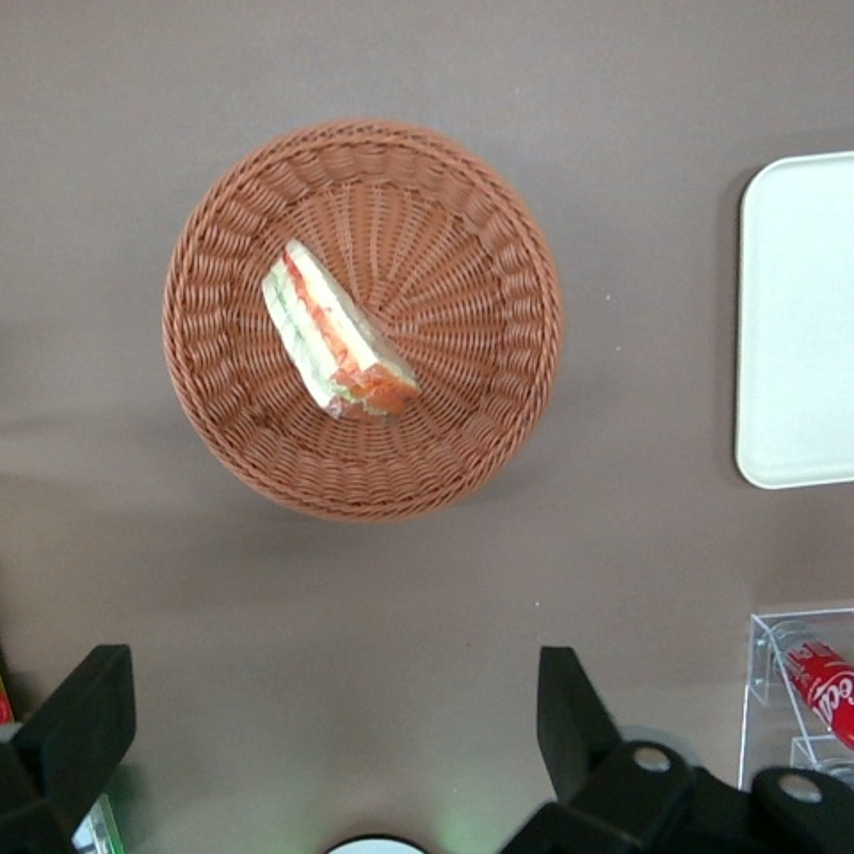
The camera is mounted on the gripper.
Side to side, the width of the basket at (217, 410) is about 29.1 cm.
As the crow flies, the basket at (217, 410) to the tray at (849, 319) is 51.2 cm.
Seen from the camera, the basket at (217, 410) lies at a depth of 53.8 cm.
